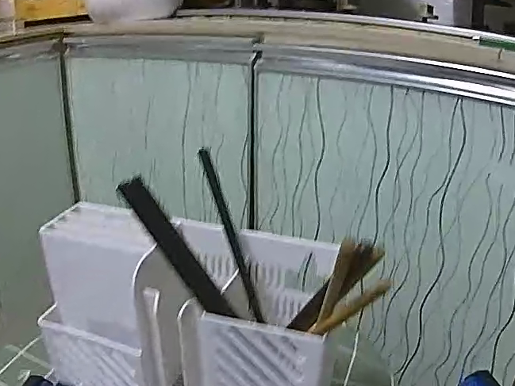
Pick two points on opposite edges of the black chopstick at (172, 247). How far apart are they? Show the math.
Real span ≈ 10.6 cm
Edges: (126, 181), (222, 316)
Span in pixels = sqrt((222 - 126)^2 + (316 - 181)^2) = 166 px
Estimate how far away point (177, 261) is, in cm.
29.8
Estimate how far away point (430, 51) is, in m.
0.501
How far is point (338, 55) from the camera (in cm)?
56.8
